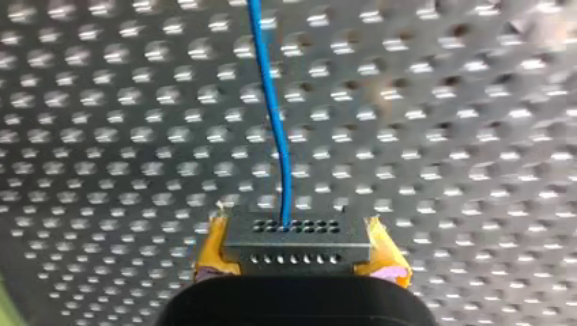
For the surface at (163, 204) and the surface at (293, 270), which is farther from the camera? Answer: surface at (163, 204)
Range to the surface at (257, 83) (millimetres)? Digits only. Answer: 178
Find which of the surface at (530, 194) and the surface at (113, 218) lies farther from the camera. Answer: surface at (113, 218)
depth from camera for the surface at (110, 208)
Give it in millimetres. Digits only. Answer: 237
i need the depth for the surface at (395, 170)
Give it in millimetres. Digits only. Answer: 191
